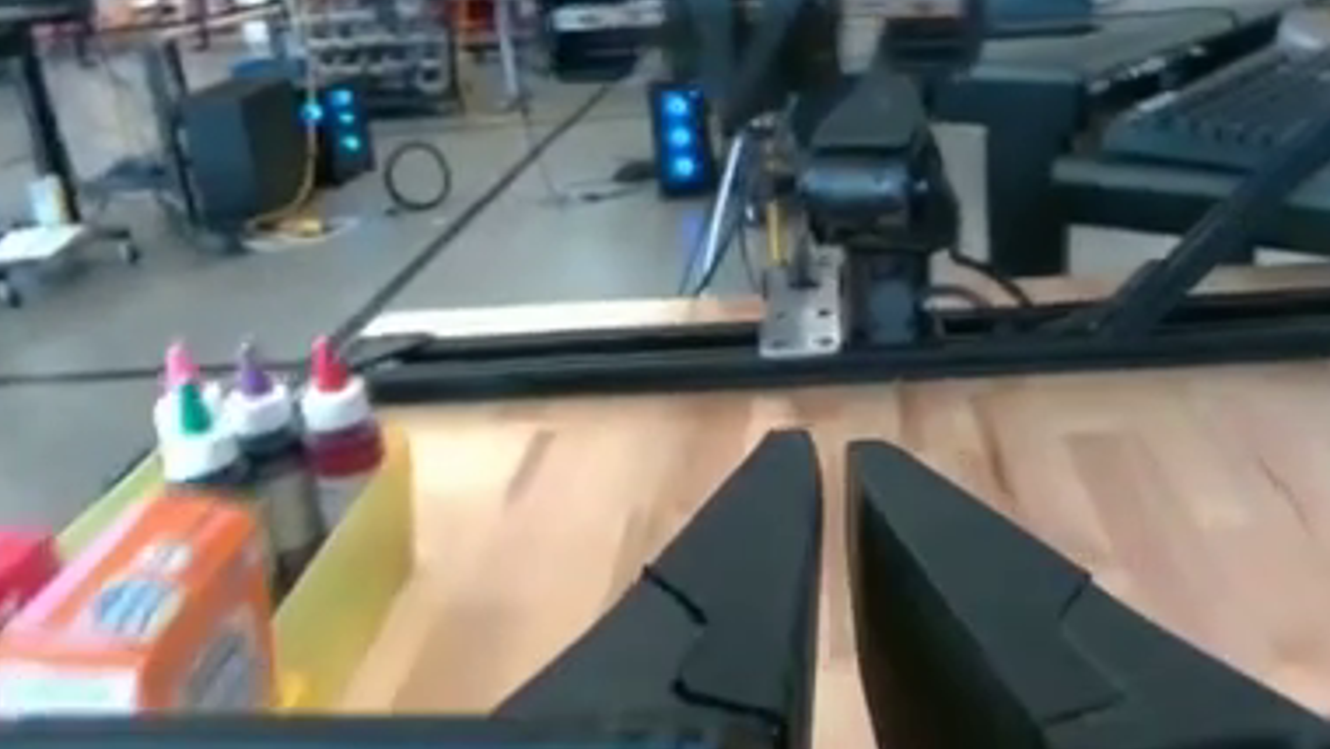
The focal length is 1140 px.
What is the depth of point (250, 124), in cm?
436.8
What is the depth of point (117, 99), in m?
4.575
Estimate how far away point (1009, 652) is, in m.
0.065
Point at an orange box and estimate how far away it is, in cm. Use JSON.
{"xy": [138, 638], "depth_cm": 28.6}
